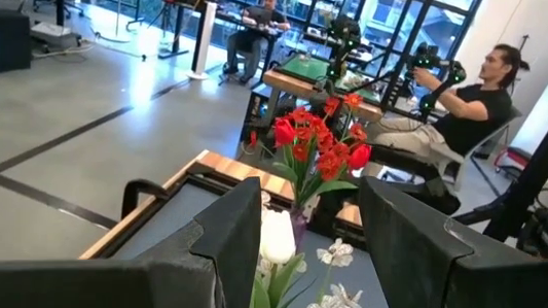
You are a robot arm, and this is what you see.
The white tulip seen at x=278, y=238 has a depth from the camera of three hundred five millimetres.
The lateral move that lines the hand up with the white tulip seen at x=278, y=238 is twelve millimetres left.
